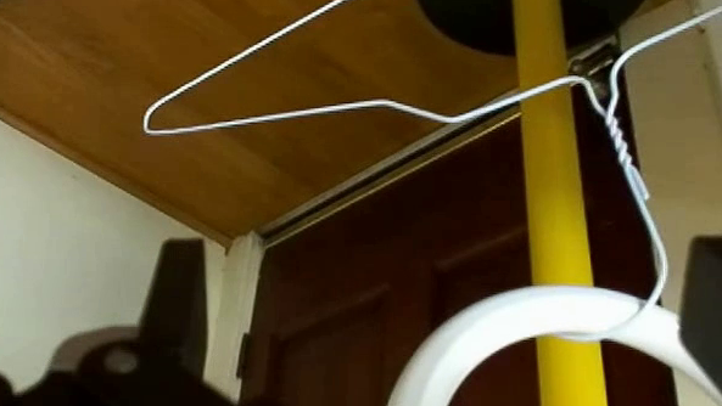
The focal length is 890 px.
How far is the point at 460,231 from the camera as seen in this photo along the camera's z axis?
1.674 metres

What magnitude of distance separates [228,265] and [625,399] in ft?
3.503

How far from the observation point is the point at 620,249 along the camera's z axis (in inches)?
53.97

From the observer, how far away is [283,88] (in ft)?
5.483

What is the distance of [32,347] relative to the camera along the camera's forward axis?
162.4 centimetres

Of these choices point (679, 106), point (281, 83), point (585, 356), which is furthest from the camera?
point (281, 83)

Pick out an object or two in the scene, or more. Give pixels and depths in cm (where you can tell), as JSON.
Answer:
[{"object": "thin white wire hanger", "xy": [619, 142]}, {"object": "curved white hook", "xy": [558, 308], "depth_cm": 27.4}]

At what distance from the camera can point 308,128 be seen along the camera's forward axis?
1773mm

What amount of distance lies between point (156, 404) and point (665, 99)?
1420 millimetres

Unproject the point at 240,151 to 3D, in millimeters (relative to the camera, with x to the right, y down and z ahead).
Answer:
(-252, -108, 1839)

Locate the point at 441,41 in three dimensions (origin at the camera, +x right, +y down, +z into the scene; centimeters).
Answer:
(13.7, -28.1, 155.5)

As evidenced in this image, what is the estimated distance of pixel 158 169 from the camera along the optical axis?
1.898 metres

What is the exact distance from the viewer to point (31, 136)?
180.9cm

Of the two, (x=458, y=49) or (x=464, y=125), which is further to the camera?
(x=464, y=125)

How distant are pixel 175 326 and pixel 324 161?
1732 millimetres

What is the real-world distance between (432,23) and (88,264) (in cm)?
85.3

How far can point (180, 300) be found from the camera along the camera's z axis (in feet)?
0.430
